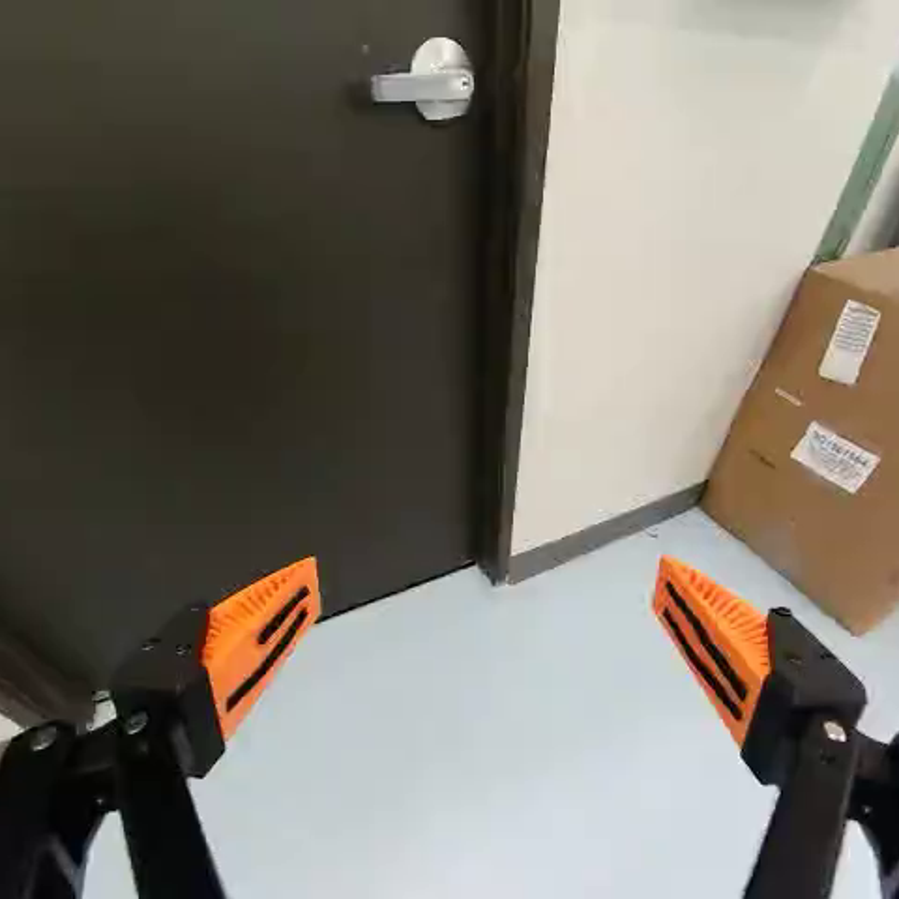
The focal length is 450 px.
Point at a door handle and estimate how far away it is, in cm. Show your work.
Pixel: (437, 83)
Edges: (371, 78), (472, 78)
Size in pixels = 472 - 371 = 101 px
Physical size: about 11.6 cm
Distance from the camera = focal length * physical size / size in pixels = 450 * 11.6 / 101 = 51.7 cm
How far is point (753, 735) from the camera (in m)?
0.118
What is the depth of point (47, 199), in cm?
47.8
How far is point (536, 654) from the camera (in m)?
1.018
